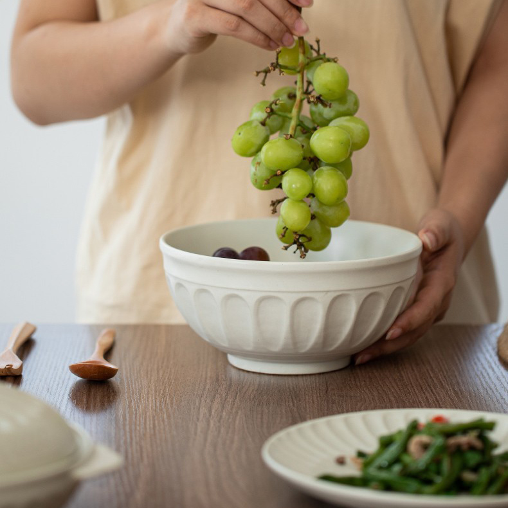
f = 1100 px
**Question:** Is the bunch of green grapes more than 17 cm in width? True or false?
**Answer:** False

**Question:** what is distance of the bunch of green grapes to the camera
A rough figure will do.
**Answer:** Looking through the camera, the bunch of green grapes is about 93 cm away.

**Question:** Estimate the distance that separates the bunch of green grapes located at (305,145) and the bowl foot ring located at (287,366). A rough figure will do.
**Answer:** The estimated distance from the bowl foot ring located at (287,366) to the bunch of green grapes located at (305,145) is 19 cm.

